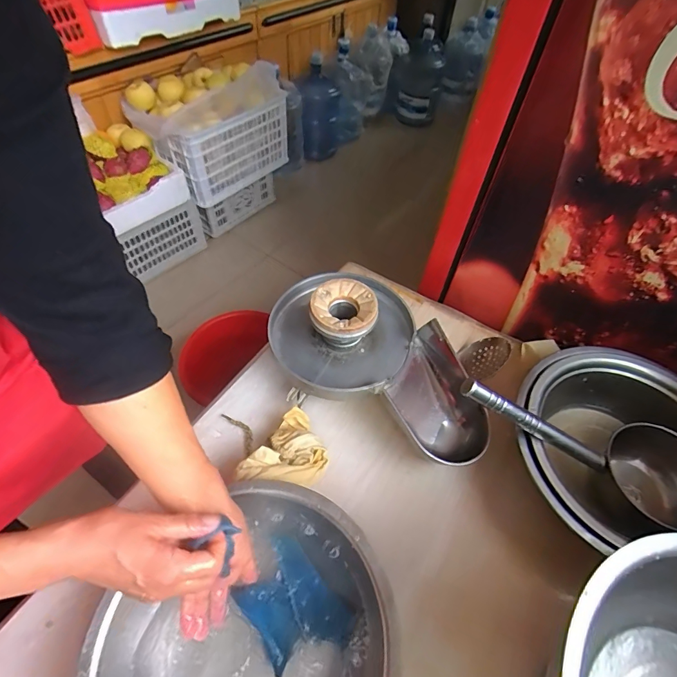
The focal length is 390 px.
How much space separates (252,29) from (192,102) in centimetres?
62.2

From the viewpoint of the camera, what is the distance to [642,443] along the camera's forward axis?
1.928 ft

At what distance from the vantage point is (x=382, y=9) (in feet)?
6.762

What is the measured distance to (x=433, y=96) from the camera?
7.081ft

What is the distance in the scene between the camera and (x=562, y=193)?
0.591 metres

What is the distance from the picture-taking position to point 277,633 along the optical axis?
44.4 cm

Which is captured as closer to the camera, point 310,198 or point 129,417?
point 129,417

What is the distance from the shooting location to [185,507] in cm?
38.0

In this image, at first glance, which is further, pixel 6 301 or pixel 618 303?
pixel 618 303

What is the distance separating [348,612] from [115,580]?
268 millimetres

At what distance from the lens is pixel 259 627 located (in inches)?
17.58

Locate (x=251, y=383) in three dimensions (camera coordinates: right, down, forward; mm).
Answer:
(-149, 78, 672)

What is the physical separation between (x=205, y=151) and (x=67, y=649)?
4.338 feet

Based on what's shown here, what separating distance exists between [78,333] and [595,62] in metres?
0.680

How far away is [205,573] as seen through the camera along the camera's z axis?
343 millimetres

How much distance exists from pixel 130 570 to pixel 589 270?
72.4cm

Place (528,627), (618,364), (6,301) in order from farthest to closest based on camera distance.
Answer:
(618,364), (528,627), (6,301)

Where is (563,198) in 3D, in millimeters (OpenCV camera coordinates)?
(345, -215, 593)

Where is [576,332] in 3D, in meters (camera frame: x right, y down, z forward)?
(0.436, -0.012, 0.712)

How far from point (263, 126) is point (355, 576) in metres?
1.542

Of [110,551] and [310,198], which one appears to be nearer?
[110,551]

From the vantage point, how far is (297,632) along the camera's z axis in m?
0.445

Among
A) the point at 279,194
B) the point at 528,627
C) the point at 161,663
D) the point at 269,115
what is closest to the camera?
the point at 161,663
